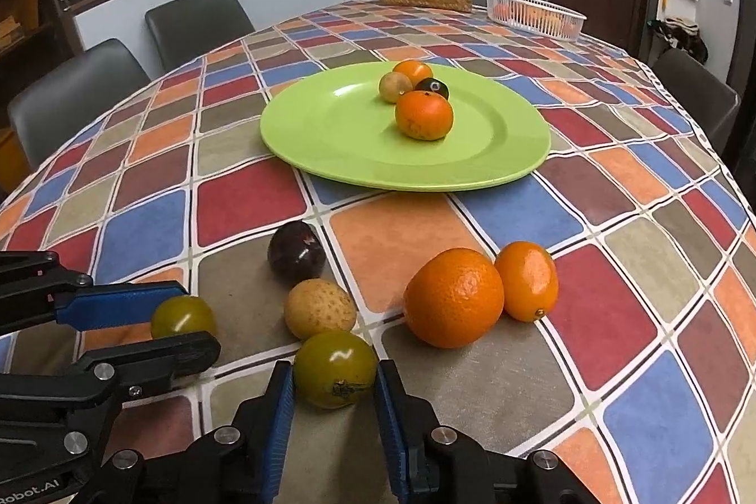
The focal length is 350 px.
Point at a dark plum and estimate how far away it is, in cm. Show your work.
Pixel: (297, 252)
Endpoints: (269, 266), (321, 241)
Size in the image = √((321 - 269)² + (266 - 241)²) = 58 px
Physical size ≈ 2.6 cm
Depth = focal length × physical size / size in the image = 350 × 2.6 / 58 = 15.7 cm
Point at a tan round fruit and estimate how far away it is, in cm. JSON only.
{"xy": [319, 308], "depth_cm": 12.7}
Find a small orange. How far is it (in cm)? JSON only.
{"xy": [526, 280], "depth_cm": 12.2}
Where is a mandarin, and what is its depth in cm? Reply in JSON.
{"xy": [423, 114], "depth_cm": 20.3}
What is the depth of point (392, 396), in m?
0.097
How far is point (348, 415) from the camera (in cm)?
12.2
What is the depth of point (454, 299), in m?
0.111
